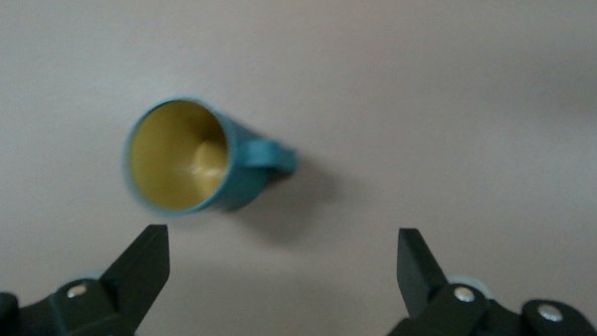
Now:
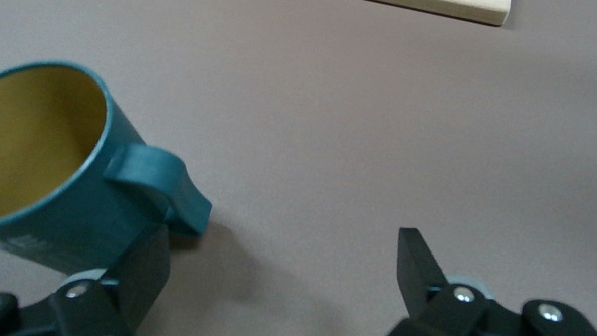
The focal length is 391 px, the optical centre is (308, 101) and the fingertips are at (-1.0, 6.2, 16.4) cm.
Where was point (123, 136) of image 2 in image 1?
[240, 138]
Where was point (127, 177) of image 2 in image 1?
[254, 163]
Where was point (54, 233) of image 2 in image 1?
[224, 201]
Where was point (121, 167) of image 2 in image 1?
[247, 157]
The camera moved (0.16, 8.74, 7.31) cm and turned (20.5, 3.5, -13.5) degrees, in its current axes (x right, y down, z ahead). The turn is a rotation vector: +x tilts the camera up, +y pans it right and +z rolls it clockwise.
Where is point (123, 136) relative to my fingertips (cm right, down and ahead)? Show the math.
Match in image 1: (240, 138)
Lens distortion: small
Without the rotation = (240, 138) rotated by (-20.5, -3.5, 13.5) degrees = (182, 268)
Disparity in y = 268 - 136 = 132 px
Pixels from centre = 268 - 101 = 167 px
Depth = (focal length × move down - pixels from centre × move ahead) / disparity = (391 × 8.74 - 167 × 7.31) / 132 = (3417.34 - 1220.77) / 132 = 2196.57 / 132 = 16.6 cm
Right of the camera = (x - centre x) × depth / focal length = (123 - 308) × 16.6 / 391 = -7.9 cm
Down from the camera = (y - centre y) × depth / focal length = (136 - 101) × 16.6 / 391 = 1.5 cm
From the fingertips = (right, down, depth) - fingertips = (-7.9, 1.5, 16.6) - (-1.0, 6.2, 16.4) = (-6.9, -4.7, 0.2) cm
Between the fingers? no
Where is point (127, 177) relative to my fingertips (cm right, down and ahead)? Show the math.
Match in image 1: (254, 163)
Lens distortion: small
Without the rotation = (254, 163) rotated by (-20.5, -3.5, 13.5) degrees = (188, 302)
Disparity in y = 302 - 177 = 125 px
Pixels from centre = 302 - 101 = 201 px
Depth = (focal length × move down - pixels from centre × move ahead) / disparity = (391 × 8.74 - 201 × 7.31) / 125 = (3417.34 - 1469.31) / 125 = 1948.03 / 125 = 15.6 cm
Right of the camera = (x - centre x) × depth / focal length = (127 - 308) × 15.6 / 391 = -7.2 cm
Down from the camera = (y - centre y) × depth / focal length = (177 - 101) × 15.6 / 391 = 3.0 cm
From the fingertips = (right, down, depth) - fingertips = (-7.2, 3.0, 15.6) - (-1.0, 6.2, 16.4) = (-6.2, -3.2, -0.8) cm
Between the fingers? no
